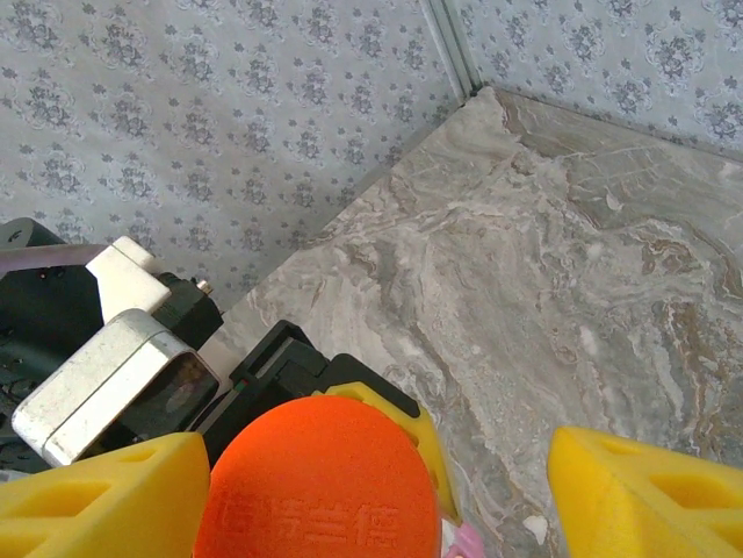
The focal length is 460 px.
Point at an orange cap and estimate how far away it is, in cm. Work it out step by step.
Pixel: (323, 479)
Opposite edges: (211, 476), (428, 476)
Size in pixels = 428 - 211 = 217 px
Actual size ~ 4.5 cm
Depth = focal length * actual size / size in pixels = 460 * 4.5 / 217 = 9.5 cm
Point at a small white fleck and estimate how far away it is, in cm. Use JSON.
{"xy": [535, 523], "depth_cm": 38.1}
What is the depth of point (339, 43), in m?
0.68
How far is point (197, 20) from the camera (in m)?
0.58
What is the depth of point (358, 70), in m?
0.72
